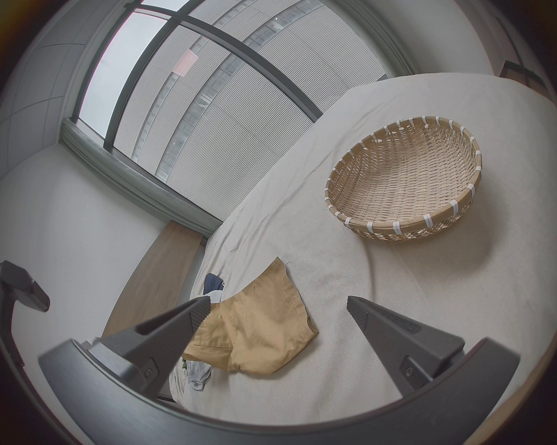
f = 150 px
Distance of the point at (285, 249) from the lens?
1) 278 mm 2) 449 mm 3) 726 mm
2) 449 mm
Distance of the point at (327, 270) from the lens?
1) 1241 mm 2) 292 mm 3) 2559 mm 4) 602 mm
2) 292 mm
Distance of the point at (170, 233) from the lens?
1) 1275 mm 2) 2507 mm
1) 1275 mm
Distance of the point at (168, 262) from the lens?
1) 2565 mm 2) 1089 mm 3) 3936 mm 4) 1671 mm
2) 1089 mm
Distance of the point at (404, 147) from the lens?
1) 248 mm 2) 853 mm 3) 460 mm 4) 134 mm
1) 248 mm
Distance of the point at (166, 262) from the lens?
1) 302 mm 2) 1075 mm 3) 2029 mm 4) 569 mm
2) 1075 mm
